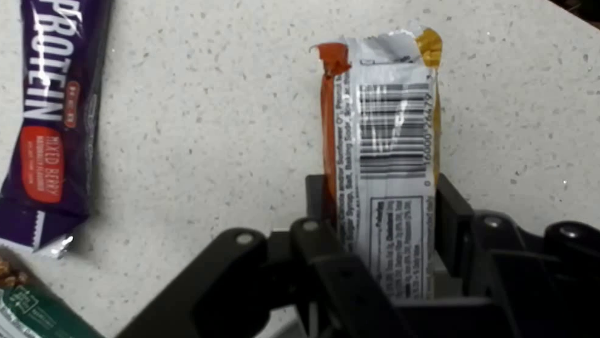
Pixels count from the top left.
Operator: Of the point at column 427, row 128 and the purple protein bar near column 61, row 80, is the latter farther from the camera? Answer yes or no.
Robot: Yes.
Operator: How distant is the point at column 584, row 99 from the purple protein bar near column 61, row 80? In inches, please. A rough figure will do.
Robot: Close to 9 in.
Operator: Would you say the point at column 402, row 123 sits under 10 in away from the camera? Answer yes or no.
Robot: Yes.
Operator: whether the point at column 402, row 182 is farther from the viewer than the point at column 580, row 247
Answer yes or no.
Robot: Yes.
Operator: need distance the point at column 135, row 267 to the point at column 427, row 128
In inches, please. A rough figure will do.
Robot: They're about 7 in apart.
Operator: Distance from camera to the point at column 224, row 27: does it exceed 4.1 in? Answer yes or no.
Robot: Yes.
Operator: What's the distance to the point at column 135, row 267 from the camera position? In inches, please. A rough figure will do.
Robot: 9 in, roughly.
